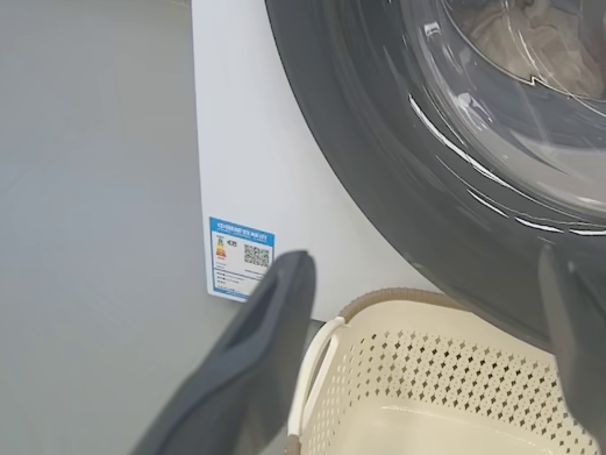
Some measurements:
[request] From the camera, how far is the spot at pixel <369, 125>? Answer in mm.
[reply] Approximately 414 millimeters.
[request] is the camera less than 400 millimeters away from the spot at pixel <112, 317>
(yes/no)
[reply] No.
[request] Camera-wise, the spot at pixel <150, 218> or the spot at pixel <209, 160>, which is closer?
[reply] The spot at pixel <209, 160>.
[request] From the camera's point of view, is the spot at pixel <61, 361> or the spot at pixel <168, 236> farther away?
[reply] The spot at pixel <168, 236>.
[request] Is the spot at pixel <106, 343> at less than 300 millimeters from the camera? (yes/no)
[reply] No.
